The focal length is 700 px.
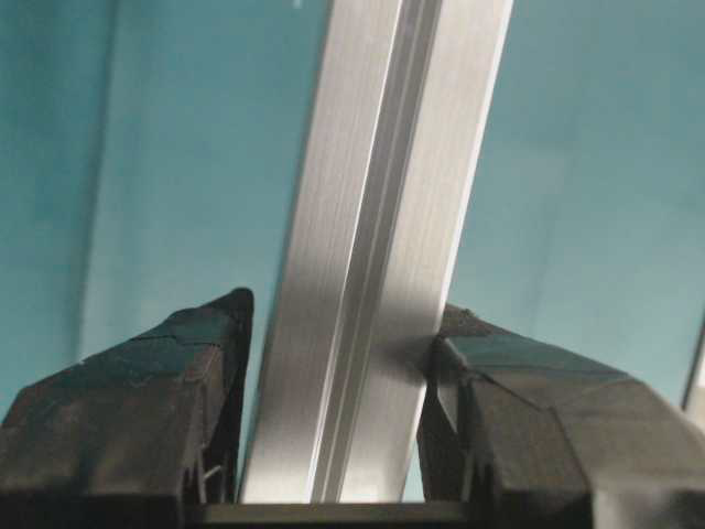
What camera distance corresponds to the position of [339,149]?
111 millimetres

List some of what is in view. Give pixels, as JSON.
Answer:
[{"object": "rail", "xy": [379, 220]}]
